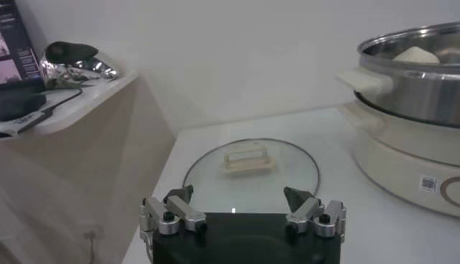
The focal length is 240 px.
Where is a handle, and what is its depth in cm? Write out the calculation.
Location: (364, 81)
Edges: (339, 72), (391, 90)
Span in pixels = sqrt((391 - 339)**2 + (90 - 72)**2) = 55 px
Real span ~ 8.1 cm
Depth = focal length * real span / span in pixels = 240 * 8.1 / 55 = 35.3 cm
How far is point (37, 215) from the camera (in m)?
0.939
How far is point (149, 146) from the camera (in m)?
0.785
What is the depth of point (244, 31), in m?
0.618
